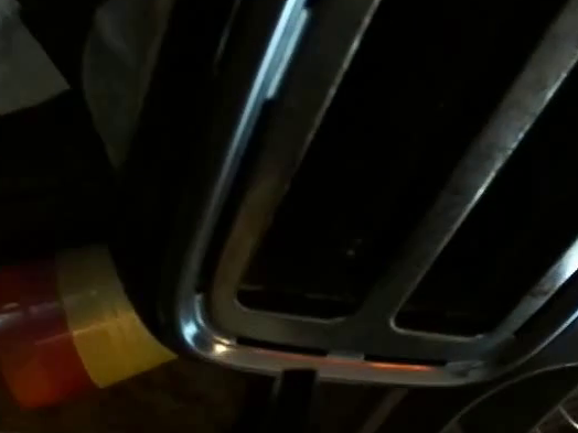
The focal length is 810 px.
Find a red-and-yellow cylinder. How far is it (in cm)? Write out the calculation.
Pixel: (68, 331)
Edge pixels: (52, 256), (96, 388)
Apparent size = sqrt((96 - 52)^2 + (388 - 256)^2) = 139 px
True size: about 7.5 cm
Depth = focal length * true size / apparent size = 810 * 7.5 / 139 = 43.7 cm
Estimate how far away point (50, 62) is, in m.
0.344
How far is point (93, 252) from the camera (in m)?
0.423
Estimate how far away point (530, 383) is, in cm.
35.3
